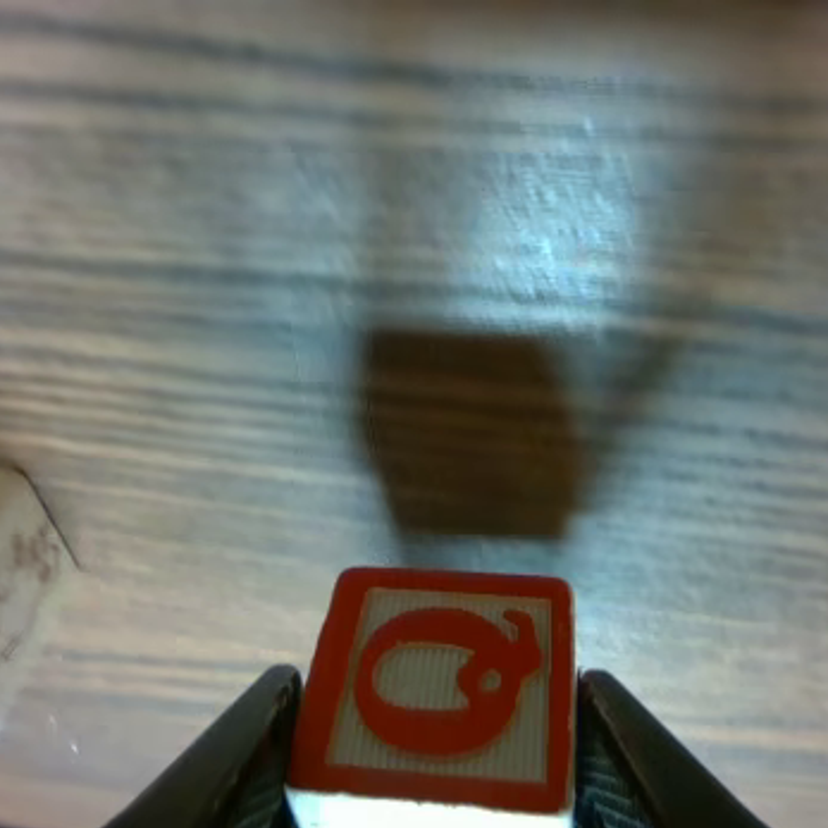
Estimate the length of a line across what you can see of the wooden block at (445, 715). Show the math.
Actual span: about 2.9 cm
Endpoints: (302, 711), (571, 720)
Span in the image = sqrt((571 - 302)^2 + (720 - 711)^2) = 269 px
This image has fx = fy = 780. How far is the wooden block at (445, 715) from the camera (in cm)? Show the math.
Distance = focal length * actual span / span in the image = 780 * 2.9 / 269 = 8.4 cm
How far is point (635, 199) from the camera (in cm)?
6.7
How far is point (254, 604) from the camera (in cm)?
13.5
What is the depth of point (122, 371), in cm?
9.4
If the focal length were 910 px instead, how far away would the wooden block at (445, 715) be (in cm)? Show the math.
Distance = focal length * actual span / span in the image = 910 * 2.9 / 269 = 9.8 cm
